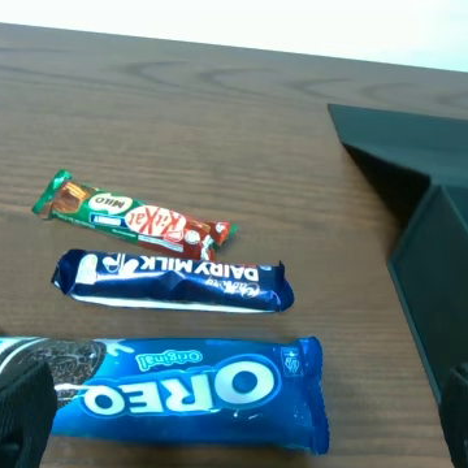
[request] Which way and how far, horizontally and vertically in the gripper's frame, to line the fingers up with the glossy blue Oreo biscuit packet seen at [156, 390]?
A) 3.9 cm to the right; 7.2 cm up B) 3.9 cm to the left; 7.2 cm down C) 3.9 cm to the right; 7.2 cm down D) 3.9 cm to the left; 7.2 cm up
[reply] B
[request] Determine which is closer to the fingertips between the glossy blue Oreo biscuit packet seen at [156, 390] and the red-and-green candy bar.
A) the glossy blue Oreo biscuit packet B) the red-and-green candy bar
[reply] A
